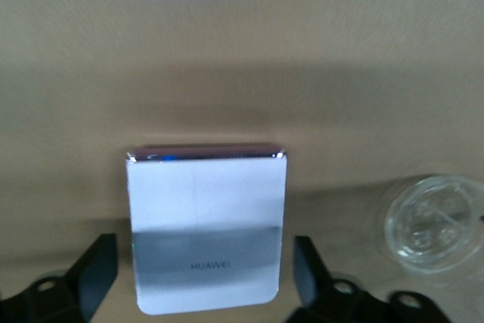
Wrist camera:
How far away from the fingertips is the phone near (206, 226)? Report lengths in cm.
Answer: 2.0 centimeters
